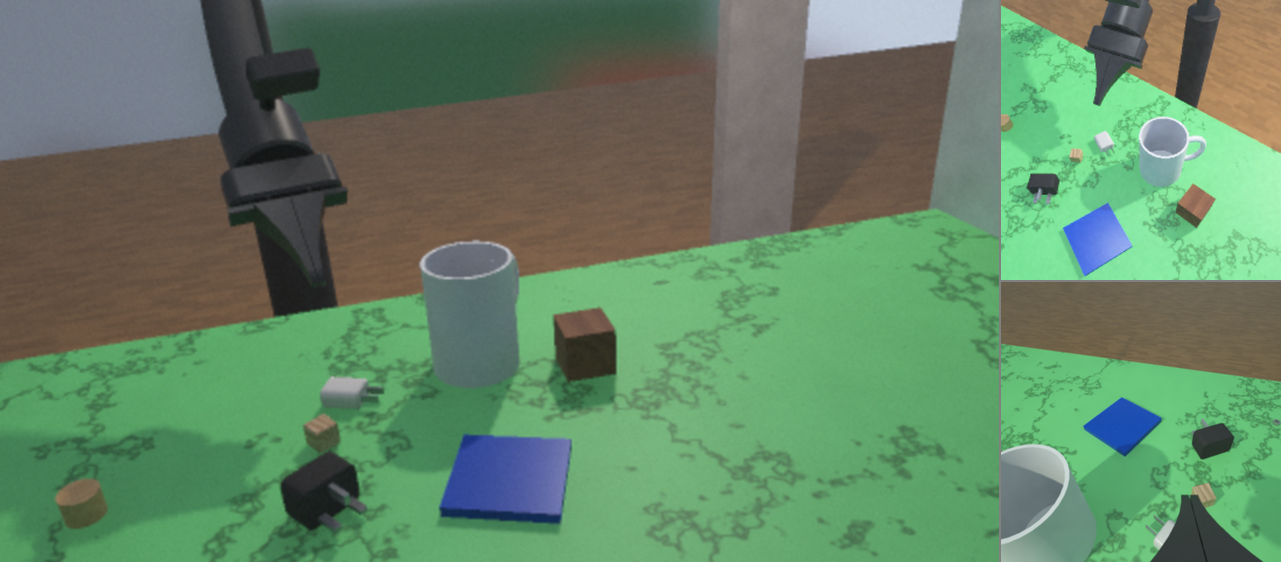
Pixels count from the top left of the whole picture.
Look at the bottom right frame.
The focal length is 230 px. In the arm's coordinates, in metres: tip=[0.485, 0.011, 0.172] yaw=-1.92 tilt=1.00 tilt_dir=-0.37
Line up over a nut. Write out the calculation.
Nut: pixel (1276, 421)
Spot straight below the gripper: (1179, 545)
Offset right in the image ≈ 0.156 m
Offset up in the image ≈ 0.178 m
Image right, in the arm's axes = (cos(yaw), sin(yaw)) = (cos(-1.92), sin(-1.92)) = (-0.342, -0.940)
Image up, in the arm's axes = (-sin(yaw), cos(yaw)) = (0.940, -0.342)
Move = offset right × image right + offset up × image up = 0.156 × (-0.342, -0.940) + 0.178 × (0.940, -0.342) = (0.114, -0.208) m
Target = tip + move = (0.485, 0.011) + (0.114, -0.208) = (0.599, -0.197) m
Length of the move = √(0.114² + (-0.208)²) = 0.237 m
Lined up already (within 0.02 m)? 0.237 ≥ 0.02, so no
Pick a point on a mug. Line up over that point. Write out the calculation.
Mug: pixel (1022, 502)
Spot straight below the gripper: (1179, 545)
Offset right in the image ≈ -0.153 m
Offset up in the image ≈ 0.031 m
Image right, in the arm's axes = (cos(yaw), sin(yaw)) = (cos(-1.92), sin(-1.92)) = (-0.342, -0.940)
Image up, in the arm's axes = (-sin(yaw), cos(yaw)) = (0.940, -0.342)
Move = offset right × image right + offset up × image up = -0.153 × (-0.342, -0.940) + 0.031 × (0.940, -0.342) = (0.081, 0.133) m
Target = tip + move = (0.485, 0.011) + (0.081, 0.133) = (0.566, 0.144) m
Length of the move = √(0.081² + 0.133²) = 0.156 m
Lined up already (within 0.02 m)? 0.156 ≥ 0.02, so no
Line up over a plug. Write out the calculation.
Plug: pixel (1211, 440)
Spot straight below the gripper: (1179, 545)
Offset right in the image ≈ 0.045 m
Offset up in the image ≈ 0.114 m
Image right, in the arm's axes = (cos(yaw), sin(yaw)) = (cos(-1.92), sin(-1.92)) = (-0.342, -0.940)
Image up, in the arm's axes = (-sin(yaw), cos(yaw)) = (0.940, -0.342)
Move = offset right × image right + offset up × image up = 0.045 × (-0.342, -0.940) + 0.114 × (0.940, -0.342) = (0.092, -0.081) m
Target = tip + move = (0.485, 0.011) + (0.092, -0.081) = (0.577, -0.070) m
Length of the move = √(0.092² + (-0.081)²) = 0.123 m
Lined up already (within 0.02 m)? 0.123 ≥ 0.02, so no
